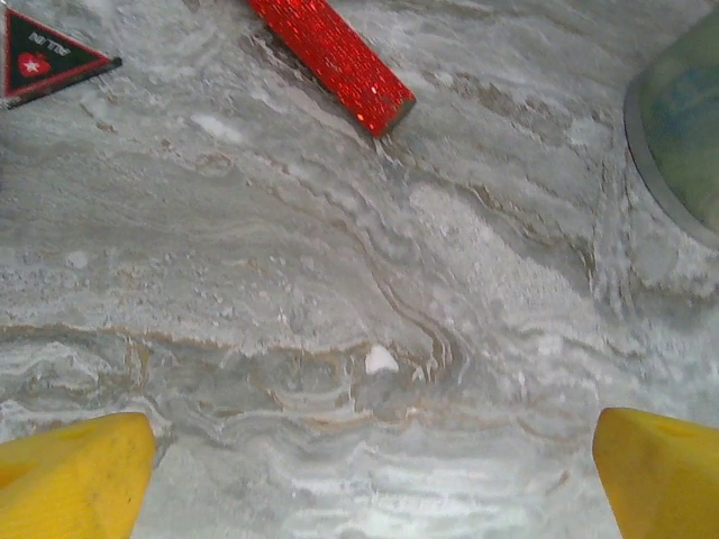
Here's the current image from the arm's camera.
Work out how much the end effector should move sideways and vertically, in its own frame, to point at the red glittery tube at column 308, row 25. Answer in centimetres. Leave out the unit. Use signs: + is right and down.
(-4.1, -9.3)
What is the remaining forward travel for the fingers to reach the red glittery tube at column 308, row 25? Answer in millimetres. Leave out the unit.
257
